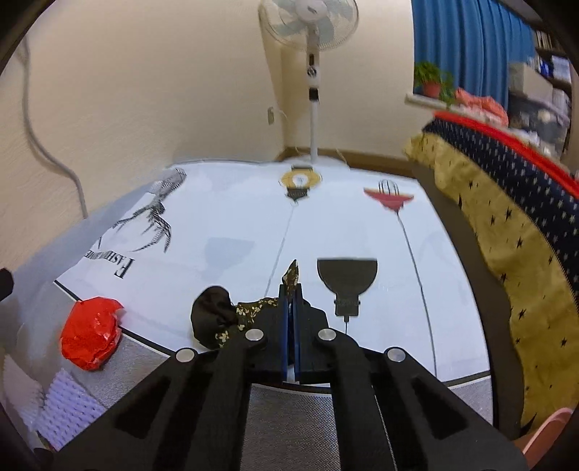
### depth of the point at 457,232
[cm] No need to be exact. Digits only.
49

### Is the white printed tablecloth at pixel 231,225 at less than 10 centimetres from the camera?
No

